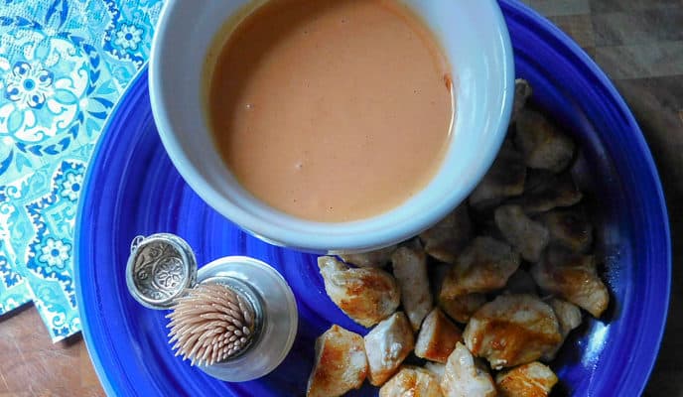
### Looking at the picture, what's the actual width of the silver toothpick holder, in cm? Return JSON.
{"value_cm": 4.8}

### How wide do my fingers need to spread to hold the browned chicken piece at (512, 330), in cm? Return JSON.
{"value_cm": 2.8}

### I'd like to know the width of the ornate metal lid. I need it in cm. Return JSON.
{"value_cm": 2.9}

